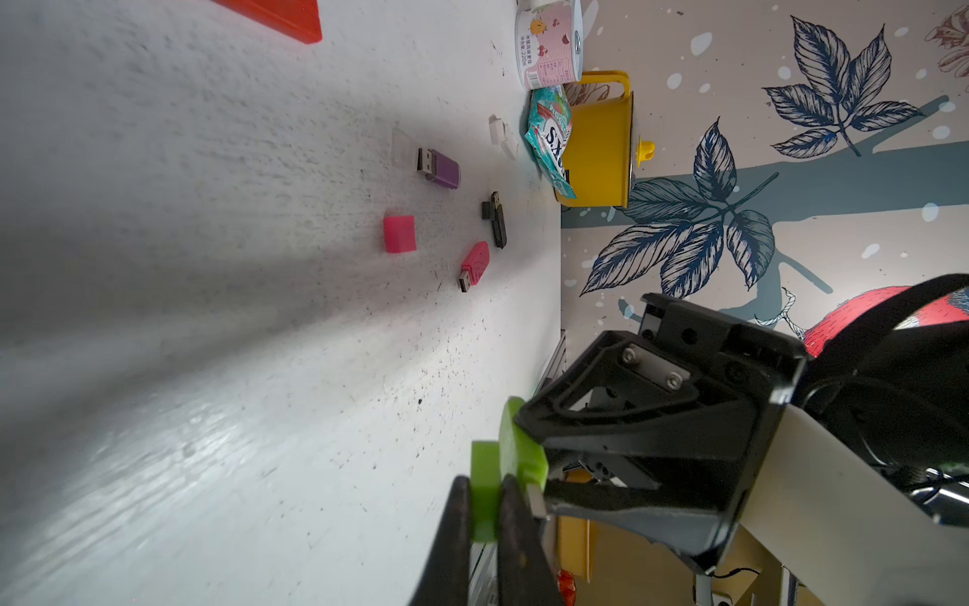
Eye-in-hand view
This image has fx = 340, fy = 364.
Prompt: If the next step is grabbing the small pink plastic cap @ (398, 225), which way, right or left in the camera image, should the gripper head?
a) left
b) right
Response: a)

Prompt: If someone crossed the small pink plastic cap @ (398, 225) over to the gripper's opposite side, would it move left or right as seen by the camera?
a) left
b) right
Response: b)

